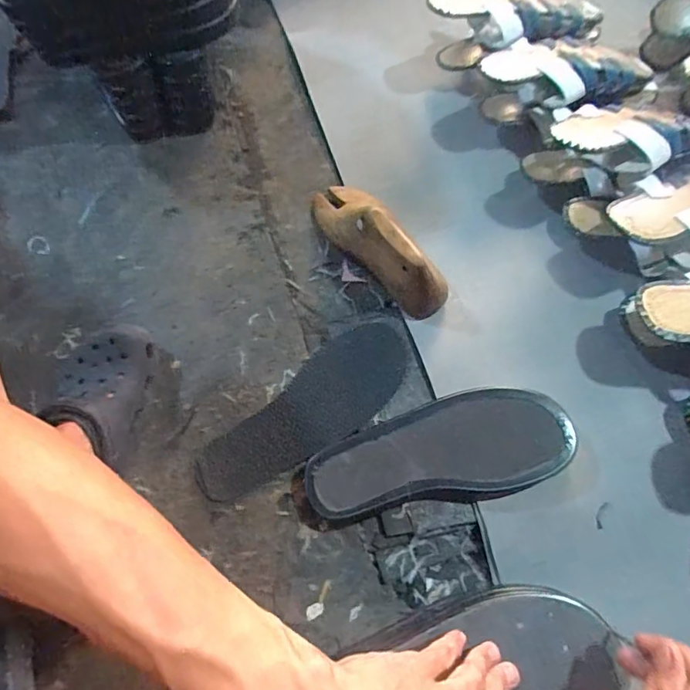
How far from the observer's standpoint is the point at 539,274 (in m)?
0.57

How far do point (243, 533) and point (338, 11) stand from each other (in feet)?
2.44

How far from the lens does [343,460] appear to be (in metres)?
0.48

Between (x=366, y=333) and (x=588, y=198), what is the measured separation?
30.1cm

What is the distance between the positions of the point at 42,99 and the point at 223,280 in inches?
16.33

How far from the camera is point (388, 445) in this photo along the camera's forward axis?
0.48 m

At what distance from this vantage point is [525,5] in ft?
2.09

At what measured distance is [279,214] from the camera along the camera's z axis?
649mm

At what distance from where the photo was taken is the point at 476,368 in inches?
20.60

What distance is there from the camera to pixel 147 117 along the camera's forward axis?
70.4 centimetres

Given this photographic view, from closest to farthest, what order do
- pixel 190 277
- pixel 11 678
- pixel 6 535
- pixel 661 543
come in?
pixel 6 535
pixel 11 678
pixel 661 543
pixel 190 277

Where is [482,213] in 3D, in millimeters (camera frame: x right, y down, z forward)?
(170, -163, 621)

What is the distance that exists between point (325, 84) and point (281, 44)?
0.13m

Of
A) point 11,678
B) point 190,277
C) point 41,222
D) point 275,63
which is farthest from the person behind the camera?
point 275,63

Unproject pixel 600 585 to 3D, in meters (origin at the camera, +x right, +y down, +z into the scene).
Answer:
(0.231, 0.217, 0.453)

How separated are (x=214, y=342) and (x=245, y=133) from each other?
317 millimetres

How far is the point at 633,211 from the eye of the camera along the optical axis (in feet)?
1.63

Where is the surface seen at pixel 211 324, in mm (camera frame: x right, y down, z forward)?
(-157, -24, 591)

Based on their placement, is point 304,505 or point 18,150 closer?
point 304,505

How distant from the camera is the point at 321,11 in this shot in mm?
756

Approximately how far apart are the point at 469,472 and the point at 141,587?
0.993ft

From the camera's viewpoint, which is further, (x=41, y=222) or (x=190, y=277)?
(x=41, y=222)

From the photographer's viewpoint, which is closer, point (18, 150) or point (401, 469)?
point (401, 469)
